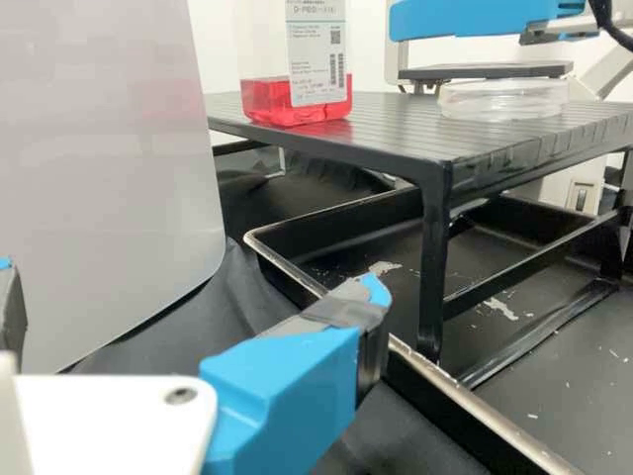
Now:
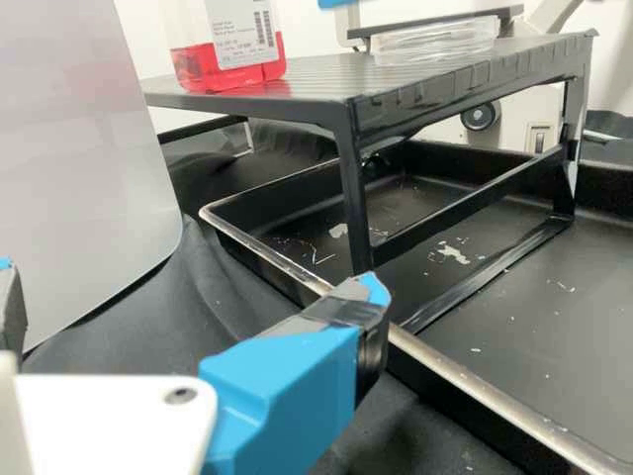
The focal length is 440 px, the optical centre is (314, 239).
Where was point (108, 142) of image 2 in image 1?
[170, 164]
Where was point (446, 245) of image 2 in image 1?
[492, 298]
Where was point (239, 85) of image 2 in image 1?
[306, 122]
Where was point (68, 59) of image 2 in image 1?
[145, 82]
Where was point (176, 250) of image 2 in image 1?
[216, 274]
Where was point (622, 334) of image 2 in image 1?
out of view
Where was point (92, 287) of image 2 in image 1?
[137, 304]
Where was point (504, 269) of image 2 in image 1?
[555, 331]
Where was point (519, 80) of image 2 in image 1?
[593, 149]
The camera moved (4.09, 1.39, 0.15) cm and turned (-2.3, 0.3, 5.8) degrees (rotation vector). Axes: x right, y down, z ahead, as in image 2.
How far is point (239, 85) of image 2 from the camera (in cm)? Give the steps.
Match in image 1: (306, 122)
Lens distortion: small
With the camera's turn undone = (306, 122) rotated by (2.3, -0.3, -5.8) degrees = (291, 104)
Disparity in x = 291 - 239 = 52 px
Pixels from centre = 291 - 314 = -23 px
Depth = (focal length * move right - pixels from centre * move ahead) / disparity = (440 * 4.09 - (-23) * 0.15) / 52 = (1799.6 - (-3.45)) / 52 = 1803.05 / 52 = 34.7 cm
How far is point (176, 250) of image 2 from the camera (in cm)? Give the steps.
Match in image 1: (216, 274)
Lens distortion: small
With the camera's turn undone = (216, 274) rotated by (2.3, -0.3, -5.8) degrees = (217, 266)
Disparity in x = 217 - 176 = 41 px
Pixels from centre = 217 - 314 = -97 px
Depth = (focal length * move right - pixels from centre * move ahead) / disparity = (440 * 4.09 - (-97) * 0.15) / 41 = (1799.6 - (-14.55)) / 41 = 1814.15 / 41 = 44.2 cm
